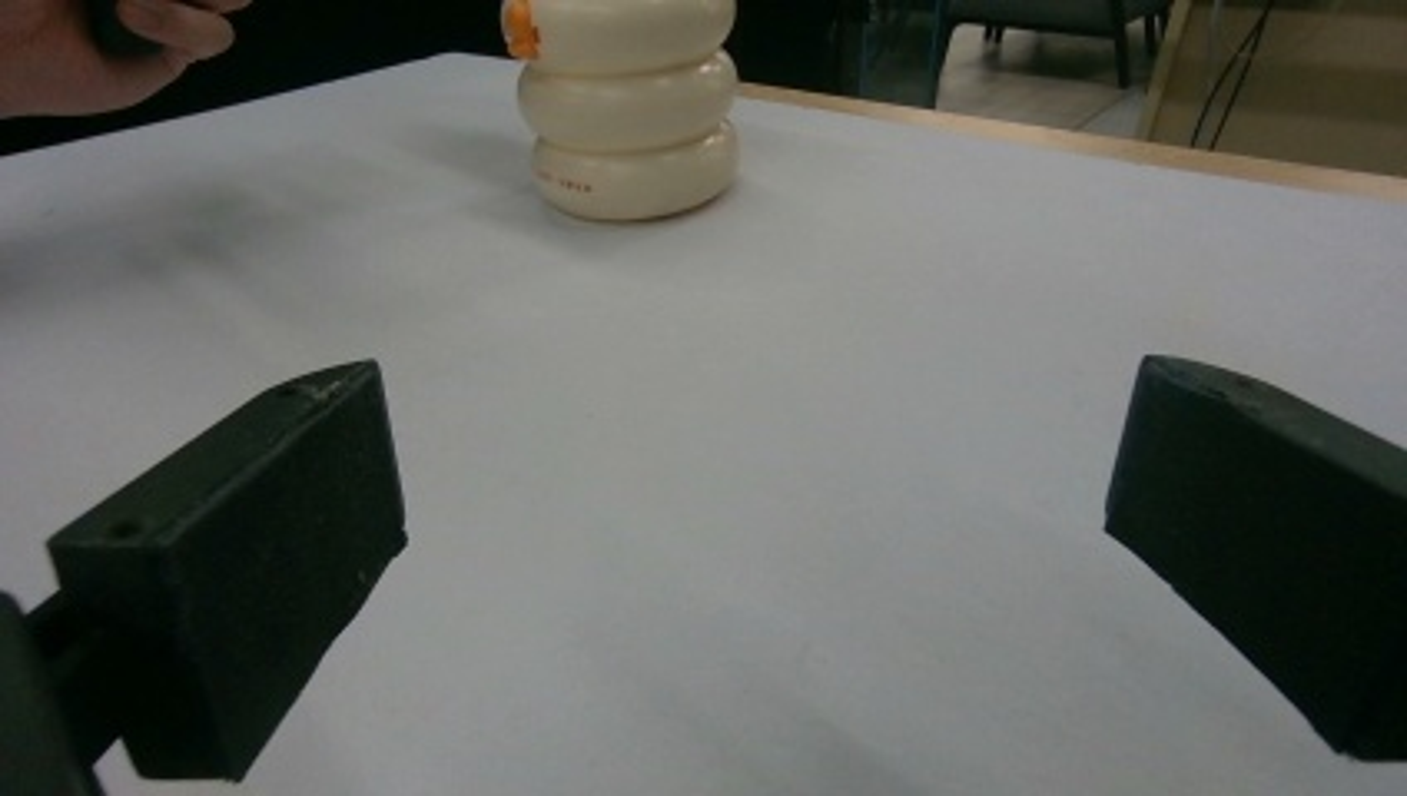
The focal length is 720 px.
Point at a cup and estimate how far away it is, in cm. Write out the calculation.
Pixel: (625, 114)
Edge pixels: (522, 111), (728, 111)
Size in the image = 728 - 522 = 206 px
Physical size ~ 9.2 cm
Distance = focal length * physical size / size in the image = 720 * 9.2 / 206 = 32.2 cm
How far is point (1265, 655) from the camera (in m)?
0.071
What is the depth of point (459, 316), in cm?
27.7
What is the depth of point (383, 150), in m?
0.454
